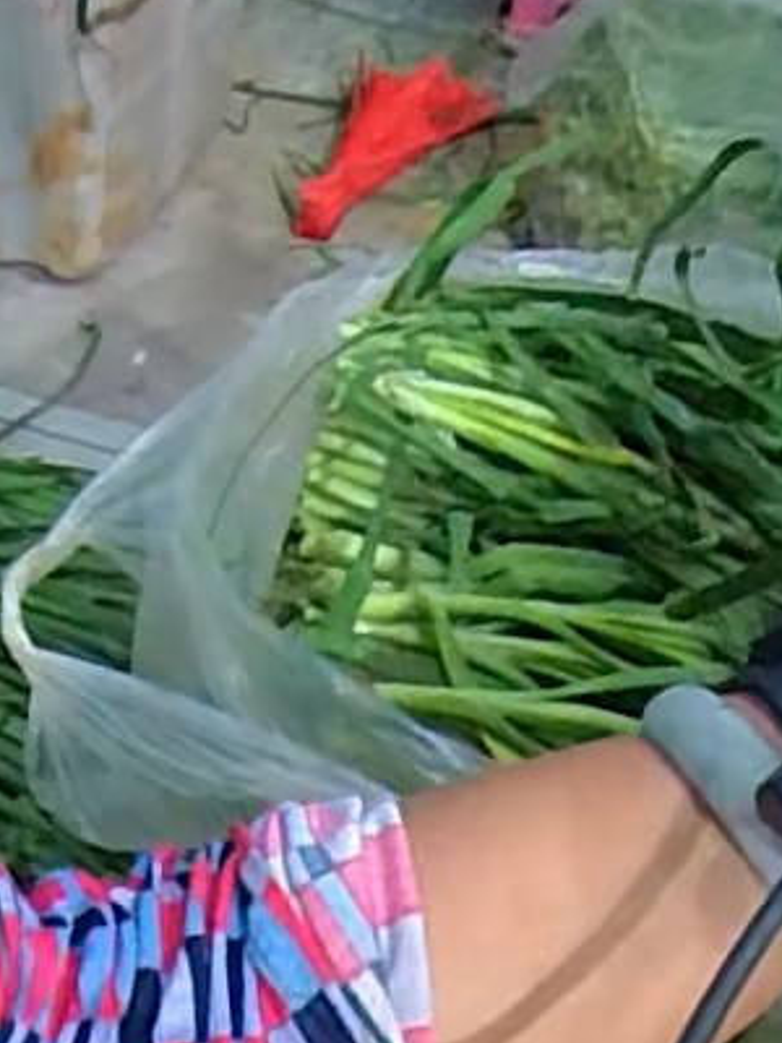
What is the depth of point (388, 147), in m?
1.407
